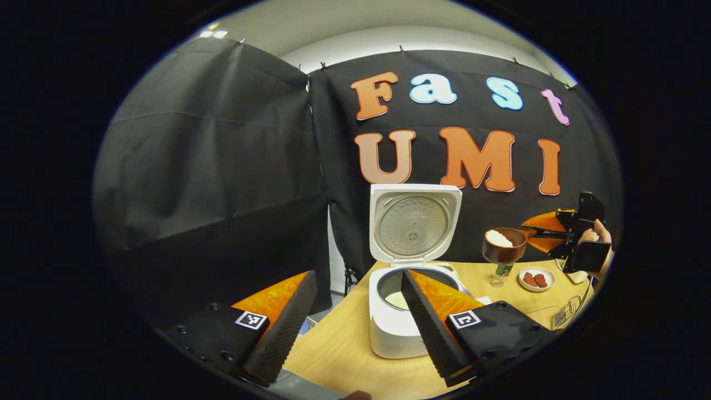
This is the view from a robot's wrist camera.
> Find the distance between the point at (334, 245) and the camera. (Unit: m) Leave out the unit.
1.164
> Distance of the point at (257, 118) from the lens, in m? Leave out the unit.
0.602
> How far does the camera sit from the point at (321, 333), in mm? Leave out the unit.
336
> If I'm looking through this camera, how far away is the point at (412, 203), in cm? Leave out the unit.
41.4
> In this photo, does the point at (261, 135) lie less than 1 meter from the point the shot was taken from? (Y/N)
Y
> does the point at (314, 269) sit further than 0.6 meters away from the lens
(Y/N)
Y
